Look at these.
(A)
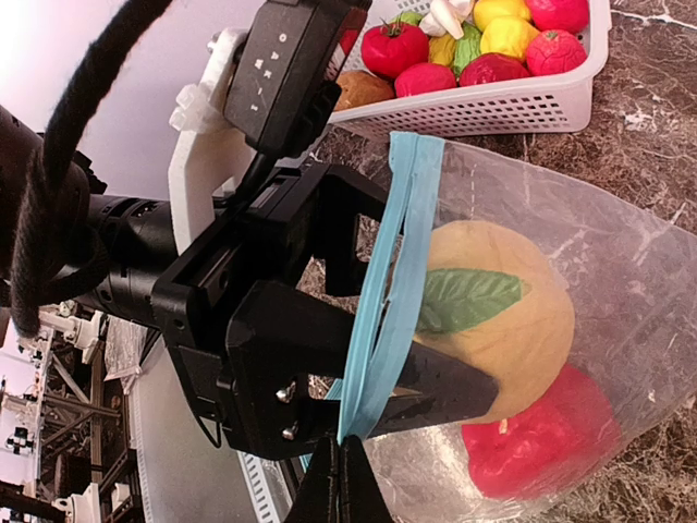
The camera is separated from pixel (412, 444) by 29.5 cm.
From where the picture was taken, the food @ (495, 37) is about 30.7 cm away.
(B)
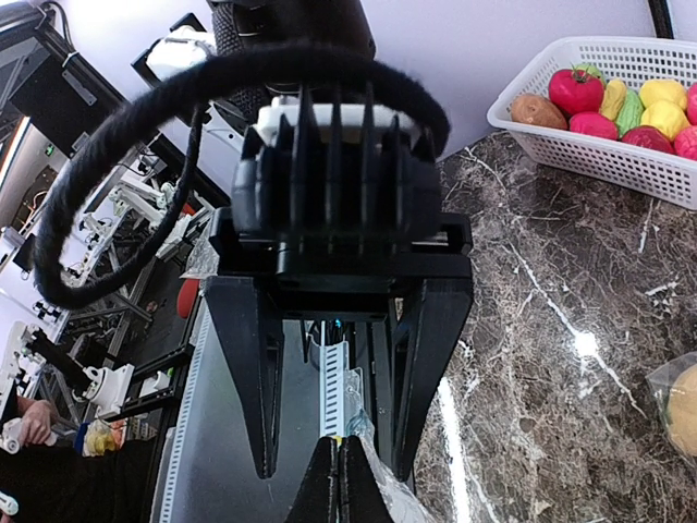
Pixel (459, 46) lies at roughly 54.7 cm from the camera.
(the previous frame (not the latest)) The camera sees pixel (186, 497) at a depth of 48.4 cm.
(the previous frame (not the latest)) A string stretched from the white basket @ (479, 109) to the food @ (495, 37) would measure 9.8 cm.
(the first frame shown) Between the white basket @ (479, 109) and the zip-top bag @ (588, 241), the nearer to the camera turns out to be the zip-top bag.
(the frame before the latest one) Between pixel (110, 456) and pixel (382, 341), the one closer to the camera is pixel (382, 341).
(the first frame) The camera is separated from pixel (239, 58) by 8.7 cm.
